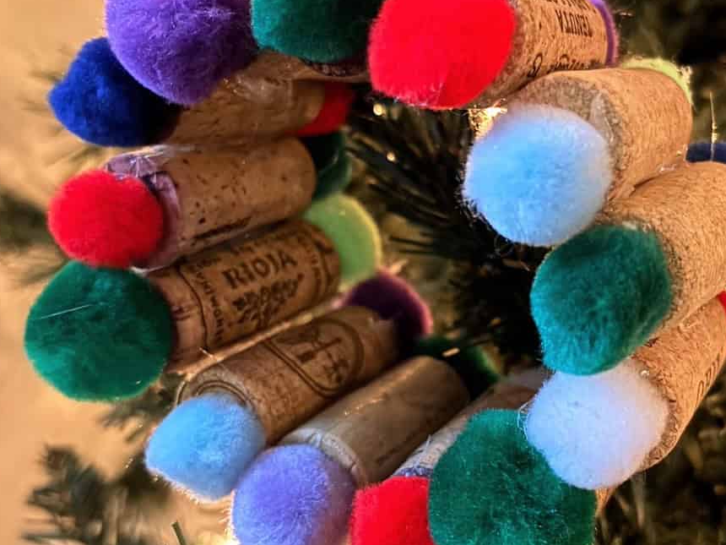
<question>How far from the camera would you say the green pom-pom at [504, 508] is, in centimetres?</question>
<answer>20.2 cm</answer>
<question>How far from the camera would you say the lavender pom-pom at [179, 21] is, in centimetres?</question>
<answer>20.1 cm</answer>
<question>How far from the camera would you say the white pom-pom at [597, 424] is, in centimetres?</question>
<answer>19.8 cm</answer>
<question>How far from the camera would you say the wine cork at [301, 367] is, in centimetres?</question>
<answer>25.3 cm</answer>
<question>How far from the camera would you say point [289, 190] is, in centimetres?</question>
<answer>26.6 cm</answer>
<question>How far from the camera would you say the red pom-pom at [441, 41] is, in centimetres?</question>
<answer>18.4 cm</answer>
